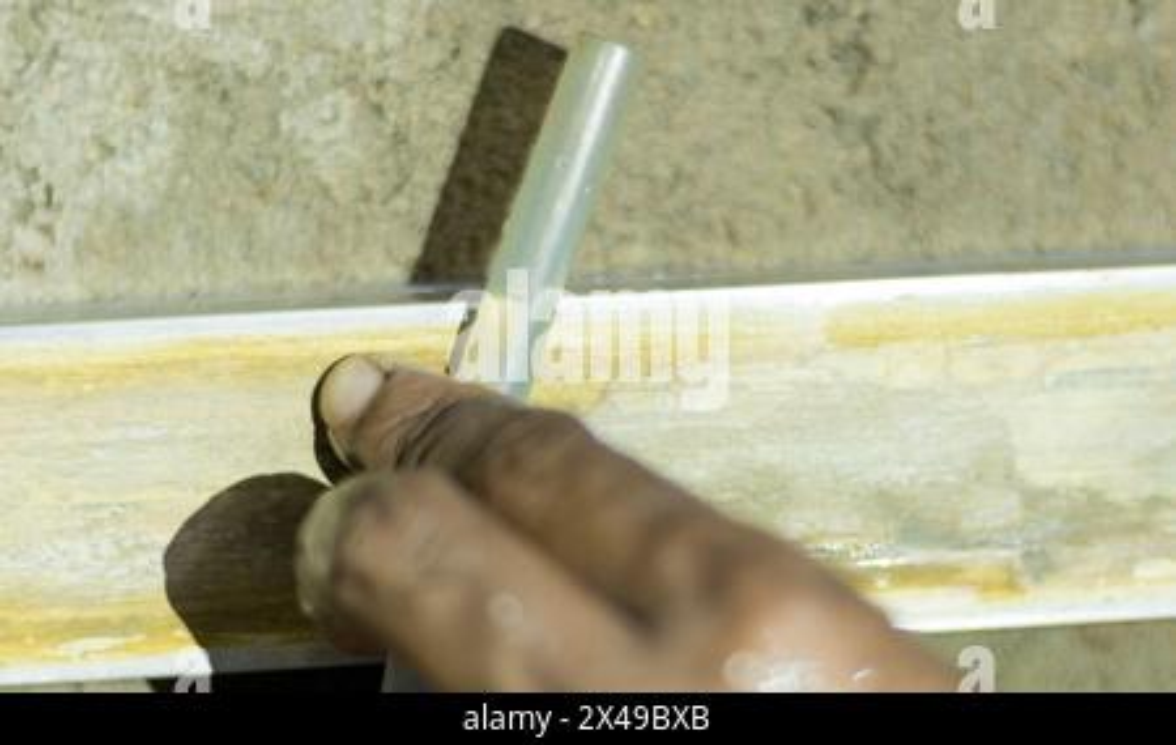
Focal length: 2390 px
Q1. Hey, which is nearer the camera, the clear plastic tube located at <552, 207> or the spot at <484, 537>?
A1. the spot at <484, 537>

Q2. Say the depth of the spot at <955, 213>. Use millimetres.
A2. 375 millimetres

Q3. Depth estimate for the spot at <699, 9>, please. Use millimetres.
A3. 370 millimetres

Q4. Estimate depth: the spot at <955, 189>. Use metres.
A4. 0.375 metres

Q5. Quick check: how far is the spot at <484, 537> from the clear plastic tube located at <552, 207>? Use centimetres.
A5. 8.4 centimetres

